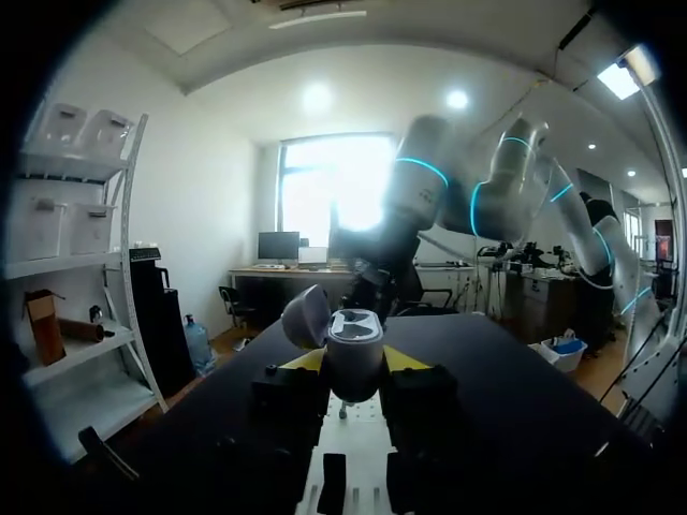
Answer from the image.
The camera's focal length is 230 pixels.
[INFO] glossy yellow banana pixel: Glossy yellow banana not visible.
